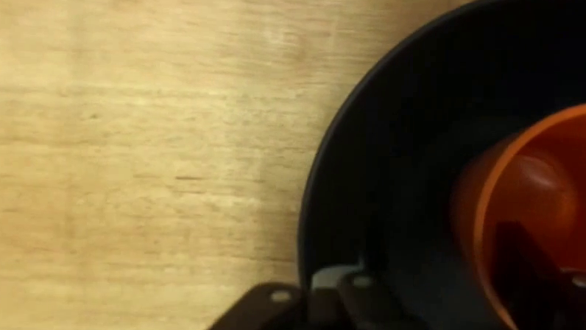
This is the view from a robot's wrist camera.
**Between the black bowl at pixel (x=378, y=146) and pixel (x=363, y=300), what's the distance? Give it in cm. Answer in JSON.**
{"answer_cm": 10.3}

**Work out which of pixel (x=456, y=132) and pixel (x=363, y=300) is closer to the camera. Answer in JSON.**
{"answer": "pixel (x=363, y=300)"}

**Of the black bowl at pixel (x=378, y=146) and pixel (x=527, y=263), which lies nearer to the camera? Answer in JSON.**
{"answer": "pixel (x=527, y=263)"}

**Is the separation between pixel (x=403, y=266) and the camera under 10 centimeters? Answer in JSON.**
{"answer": false}

**How far is pixel (x=527, y=263) to pixel (x=403, y=266)? Give it in cm. Answer in JSON.**
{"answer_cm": 9.8}

**Along the viewing direction, how far away is pixel (x=288, y=51)? Give it in cm. Answer in JSON.**
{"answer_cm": 24.5}

**Calculate the distance from pixel (x=206, y=97) to pixel (x=395, y=31). Give it in cm. Answer in JSON.**
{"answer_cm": 8.9}

**Give the depth of pixel (x=395, y=31) relative to the camera. Give it in cm. Answer in JSON.**
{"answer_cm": 24.1}

